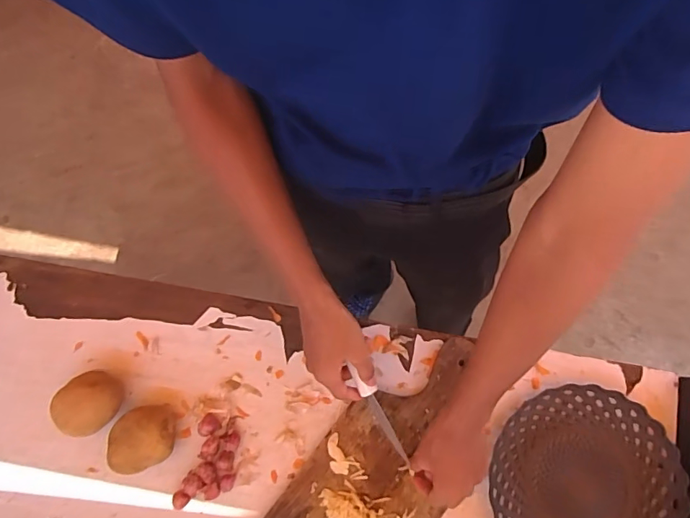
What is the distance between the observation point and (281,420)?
1.972 feet

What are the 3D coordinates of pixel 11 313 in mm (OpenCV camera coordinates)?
(-448, 74, 655)

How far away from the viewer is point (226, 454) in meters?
0.584

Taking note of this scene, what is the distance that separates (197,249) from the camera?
144.3 centimetres

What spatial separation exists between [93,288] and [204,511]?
0.322 meters

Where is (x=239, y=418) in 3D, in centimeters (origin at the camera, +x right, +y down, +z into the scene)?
(-13.4, 20.4, 60.5)

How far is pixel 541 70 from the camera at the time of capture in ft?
0.833

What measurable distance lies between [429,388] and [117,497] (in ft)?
1.339

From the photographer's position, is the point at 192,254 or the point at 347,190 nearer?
the point at 347,190

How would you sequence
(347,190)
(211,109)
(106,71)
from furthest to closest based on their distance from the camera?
1. (106,71)
2. (347,190)
3. (211,109)

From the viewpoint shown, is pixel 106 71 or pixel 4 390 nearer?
pixel 4 390

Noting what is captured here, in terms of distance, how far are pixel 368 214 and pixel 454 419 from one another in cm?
22.2

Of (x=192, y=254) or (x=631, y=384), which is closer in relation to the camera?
(x=631, y=384)

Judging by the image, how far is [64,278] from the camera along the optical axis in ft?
2.108

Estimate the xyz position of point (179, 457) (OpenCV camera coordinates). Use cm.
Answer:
(-20.9, 25.1, 60.0)

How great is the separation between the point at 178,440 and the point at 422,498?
313mm

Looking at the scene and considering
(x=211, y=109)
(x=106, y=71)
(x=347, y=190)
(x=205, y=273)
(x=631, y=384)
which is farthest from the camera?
(x=106, y=71)

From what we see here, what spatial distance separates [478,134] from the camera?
353 mm

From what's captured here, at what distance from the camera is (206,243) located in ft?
4.754

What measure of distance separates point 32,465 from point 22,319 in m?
0.188

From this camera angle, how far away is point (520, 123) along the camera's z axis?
1.122 feet

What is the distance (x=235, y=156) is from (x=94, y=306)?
363mm

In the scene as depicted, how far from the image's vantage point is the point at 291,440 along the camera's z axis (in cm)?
59.6
